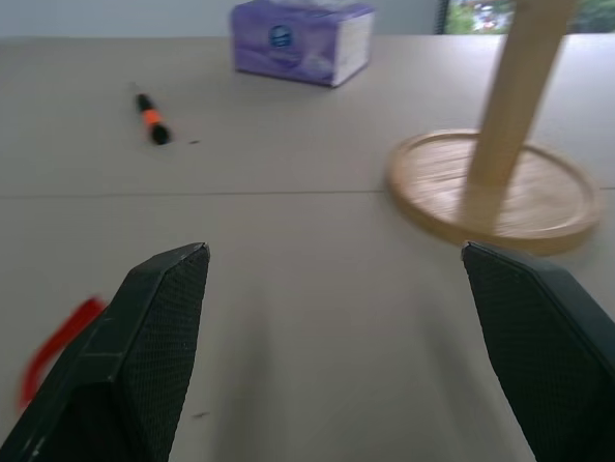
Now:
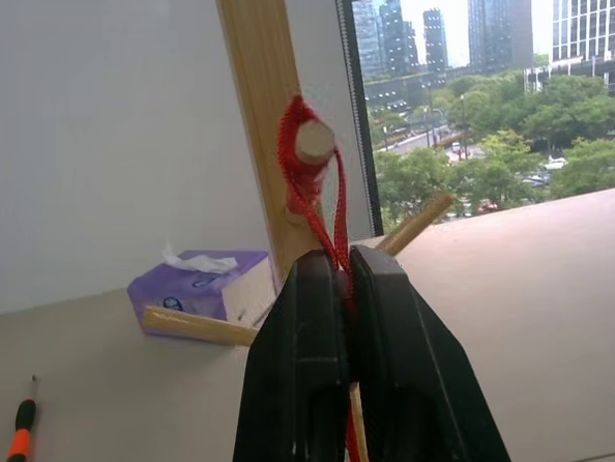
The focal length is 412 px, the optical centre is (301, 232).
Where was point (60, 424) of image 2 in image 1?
[181, 115]
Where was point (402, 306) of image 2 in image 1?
on the gripper
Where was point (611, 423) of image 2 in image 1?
out of view
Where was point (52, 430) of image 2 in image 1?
[176, 118]
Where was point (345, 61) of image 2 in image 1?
out of view
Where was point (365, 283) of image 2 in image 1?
on the gripper
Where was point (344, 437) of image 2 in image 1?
on the gripper
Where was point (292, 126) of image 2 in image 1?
moved
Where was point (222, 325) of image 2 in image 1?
moved
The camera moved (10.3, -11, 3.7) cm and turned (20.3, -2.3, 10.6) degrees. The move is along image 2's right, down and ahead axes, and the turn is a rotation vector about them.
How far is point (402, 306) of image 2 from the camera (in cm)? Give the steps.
In image 1: it moves with the camera, so can't triangulate
Estimated depth ≈ 7.0 cm
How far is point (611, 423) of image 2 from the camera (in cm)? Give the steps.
In image 1: out of view, so can't triangulate
Estimated depth ≈ 23.3 cm
